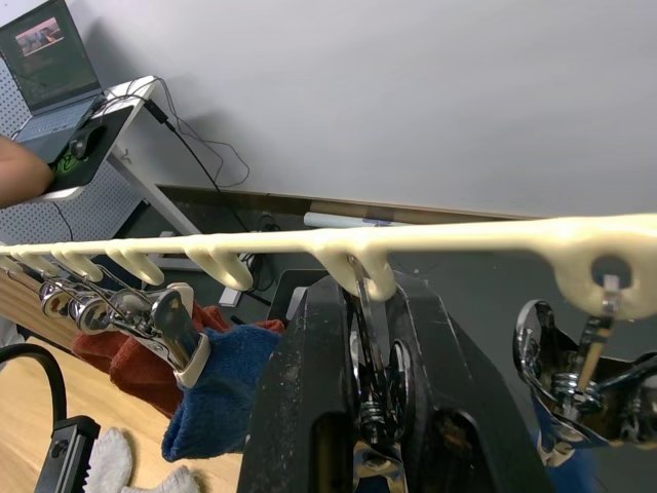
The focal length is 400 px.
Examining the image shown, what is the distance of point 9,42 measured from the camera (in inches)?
43.76

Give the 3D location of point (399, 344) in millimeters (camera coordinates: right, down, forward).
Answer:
(13, 18, 74)

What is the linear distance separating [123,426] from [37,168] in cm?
74.7

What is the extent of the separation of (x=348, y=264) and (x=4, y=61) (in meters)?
1.532

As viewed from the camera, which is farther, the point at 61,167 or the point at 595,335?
the point at 61,167

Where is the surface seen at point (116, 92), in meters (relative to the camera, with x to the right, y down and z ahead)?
(-0.574, -0.410, 1.065)

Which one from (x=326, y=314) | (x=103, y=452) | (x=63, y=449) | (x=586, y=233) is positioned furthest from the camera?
(x=103, y=452)

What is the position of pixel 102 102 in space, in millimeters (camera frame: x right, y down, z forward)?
(-614, -386, 1068)

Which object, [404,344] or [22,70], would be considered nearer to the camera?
[404,344]

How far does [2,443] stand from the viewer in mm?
482

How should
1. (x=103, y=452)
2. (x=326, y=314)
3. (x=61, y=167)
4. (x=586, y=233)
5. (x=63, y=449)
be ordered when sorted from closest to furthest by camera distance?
1. (x=586, y=233)
2. (x=326, y=314)
3. (x=63, y=449)
4. (x=103, y=452)
5. (x=61, y=167)

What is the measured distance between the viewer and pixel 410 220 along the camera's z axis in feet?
4.082

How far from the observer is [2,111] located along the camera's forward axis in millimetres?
1197

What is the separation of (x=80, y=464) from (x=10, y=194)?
0.967 metres

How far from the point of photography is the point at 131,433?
0.409 meters

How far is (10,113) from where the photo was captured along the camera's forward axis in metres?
1.213

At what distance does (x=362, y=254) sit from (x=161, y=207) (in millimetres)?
1176

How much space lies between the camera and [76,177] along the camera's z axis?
888mm

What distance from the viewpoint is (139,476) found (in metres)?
0.374

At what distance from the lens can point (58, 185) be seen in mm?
901

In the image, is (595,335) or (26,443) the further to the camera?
(26,443)

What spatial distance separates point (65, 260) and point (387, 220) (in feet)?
3.998
